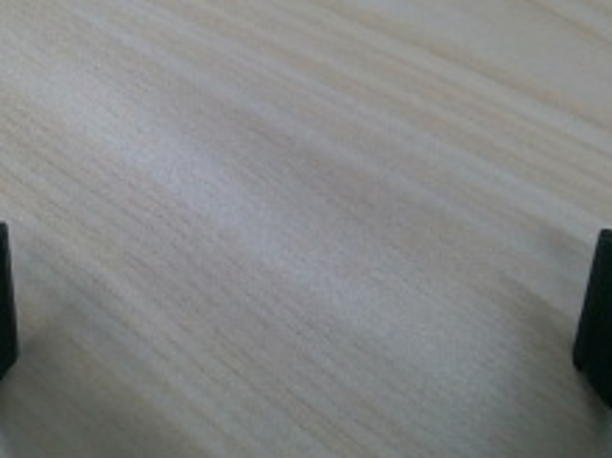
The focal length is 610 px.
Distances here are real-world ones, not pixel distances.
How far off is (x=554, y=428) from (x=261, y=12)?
0.097 m

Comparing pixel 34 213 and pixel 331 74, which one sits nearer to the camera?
pixel 34 213

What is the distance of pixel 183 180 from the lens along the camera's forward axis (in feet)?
0.366

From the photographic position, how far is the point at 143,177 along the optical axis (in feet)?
0.365

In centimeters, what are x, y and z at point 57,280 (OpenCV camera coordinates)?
(-4.3, 0.9, 10.1)

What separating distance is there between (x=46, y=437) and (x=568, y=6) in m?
0.137

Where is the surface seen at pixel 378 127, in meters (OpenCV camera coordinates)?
(0.014, -0.020, 0.121)

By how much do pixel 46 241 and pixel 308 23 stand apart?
2.82 inches

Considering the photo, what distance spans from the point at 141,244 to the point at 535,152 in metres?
0.077

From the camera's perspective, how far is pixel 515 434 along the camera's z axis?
0.328ft

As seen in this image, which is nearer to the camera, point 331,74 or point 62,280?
point 62,280

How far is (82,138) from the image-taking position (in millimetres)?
113

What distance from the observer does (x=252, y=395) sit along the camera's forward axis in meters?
0.097

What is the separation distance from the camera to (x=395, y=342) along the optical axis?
0.340 ft

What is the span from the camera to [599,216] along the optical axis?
0.388 ft

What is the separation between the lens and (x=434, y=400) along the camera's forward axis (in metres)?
0.100

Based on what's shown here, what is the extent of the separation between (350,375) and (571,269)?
4.4 cm

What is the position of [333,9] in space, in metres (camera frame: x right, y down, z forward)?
(0.006, -0.048, 0.134)

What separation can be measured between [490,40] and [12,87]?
0.101 m

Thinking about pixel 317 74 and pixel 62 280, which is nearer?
pixel 62 280

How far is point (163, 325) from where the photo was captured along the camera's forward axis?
100 mm
